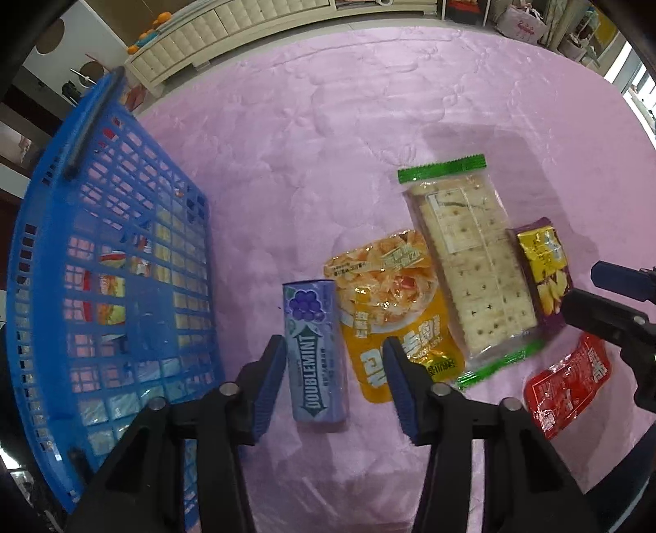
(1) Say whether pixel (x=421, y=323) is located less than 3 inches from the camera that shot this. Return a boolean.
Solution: false
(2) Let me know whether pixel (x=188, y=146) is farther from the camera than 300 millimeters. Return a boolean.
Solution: false
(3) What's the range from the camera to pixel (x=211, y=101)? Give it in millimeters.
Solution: I'd estimate 183 millimeters.
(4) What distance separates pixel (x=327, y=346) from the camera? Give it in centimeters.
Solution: Roughly 11.3 centimeters from the viewpoint.
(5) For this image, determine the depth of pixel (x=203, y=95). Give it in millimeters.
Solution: 189 millimeters.
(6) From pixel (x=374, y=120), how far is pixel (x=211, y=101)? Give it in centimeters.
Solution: I get 16.7 centimeters.
